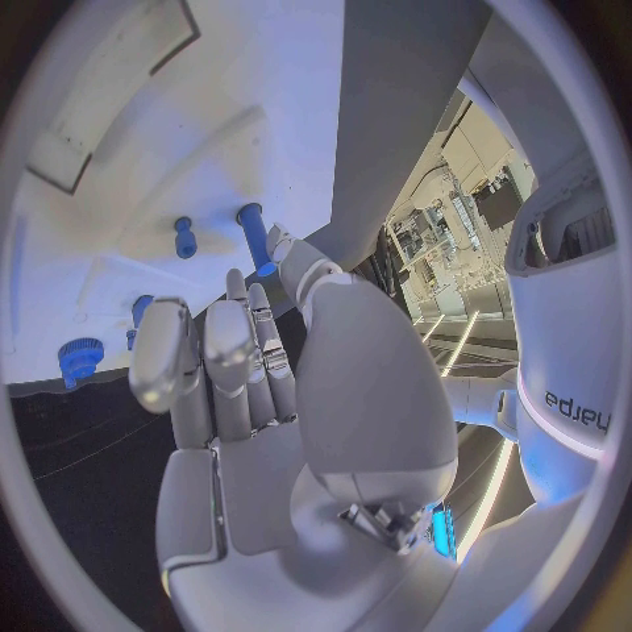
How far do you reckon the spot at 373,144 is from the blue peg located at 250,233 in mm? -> 131 millimeters
